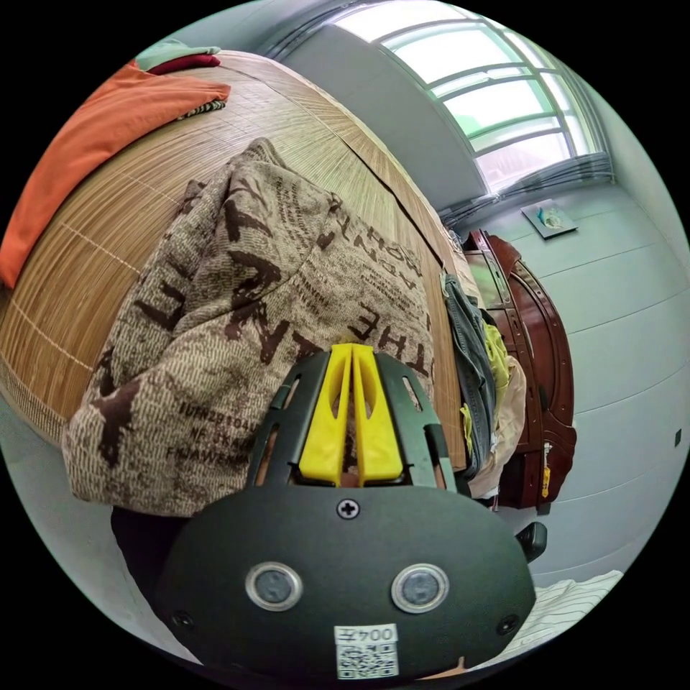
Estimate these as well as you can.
Between the point at x=492, y=225 and the point at x=215, y=443, the object deeper in the scene is the point at x=492, y=225.
The point at x=273, y=375 and the point at x=515, y=396 differ in depth, and the closer of them is the point at x=273, y=375.
Weighing the point at x=202, y=481 against the point at x=312, y=315 for camera distance, the nearer is the point at x=202, y=481.
